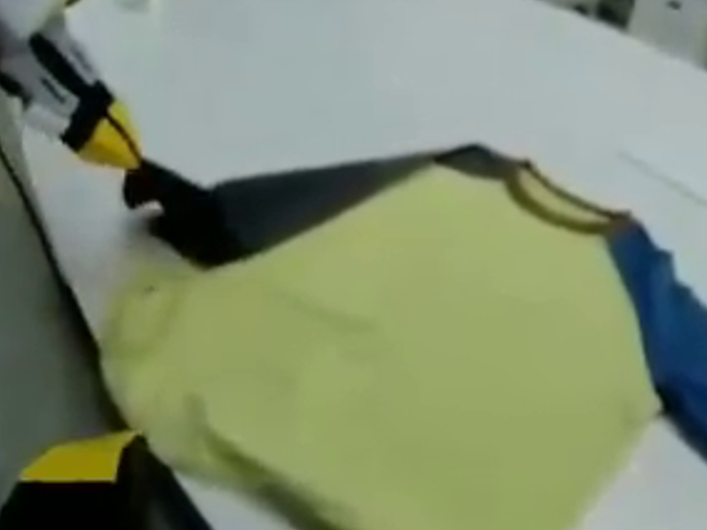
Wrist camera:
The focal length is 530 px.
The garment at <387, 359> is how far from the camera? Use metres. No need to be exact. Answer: ~0.33 metres
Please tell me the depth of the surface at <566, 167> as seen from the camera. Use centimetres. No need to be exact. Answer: ~53 centimetres
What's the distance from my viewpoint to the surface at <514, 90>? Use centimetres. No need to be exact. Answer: ~68 centimetres
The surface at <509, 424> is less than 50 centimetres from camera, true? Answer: yes
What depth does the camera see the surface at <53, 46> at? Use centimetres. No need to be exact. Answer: ~29 centimetres
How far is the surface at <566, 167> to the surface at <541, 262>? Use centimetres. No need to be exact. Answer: ~18 centimetres
